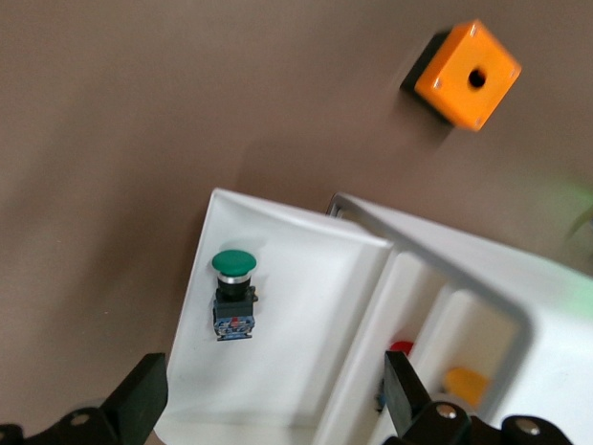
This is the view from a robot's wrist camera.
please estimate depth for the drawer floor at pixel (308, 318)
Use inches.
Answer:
About 15.2 inches.
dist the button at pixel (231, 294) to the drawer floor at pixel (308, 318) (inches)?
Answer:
About 3.9 inches.
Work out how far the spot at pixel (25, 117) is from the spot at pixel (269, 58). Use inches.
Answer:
About 9.2 inches.
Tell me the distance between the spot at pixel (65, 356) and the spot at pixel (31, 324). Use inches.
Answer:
About 2.1 inches.
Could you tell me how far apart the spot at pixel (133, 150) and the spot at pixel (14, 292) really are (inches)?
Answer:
About 7.7 inches.
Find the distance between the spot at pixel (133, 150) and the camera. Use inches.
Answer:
About 14.6 inches.
